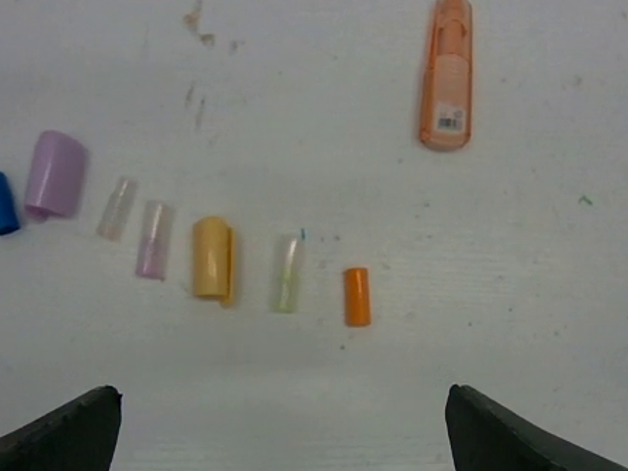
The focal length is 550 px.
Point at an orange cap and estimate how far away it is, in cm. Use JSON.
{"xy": [357, 275], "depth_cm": 29.2}
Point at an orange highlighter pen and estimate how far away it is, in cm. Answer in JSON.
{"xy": [445, 119], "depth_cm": 29.1}
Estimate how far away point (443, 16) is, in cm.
29.8
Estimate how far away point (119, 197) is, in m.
0.290
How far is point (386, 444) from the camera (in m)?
0.296
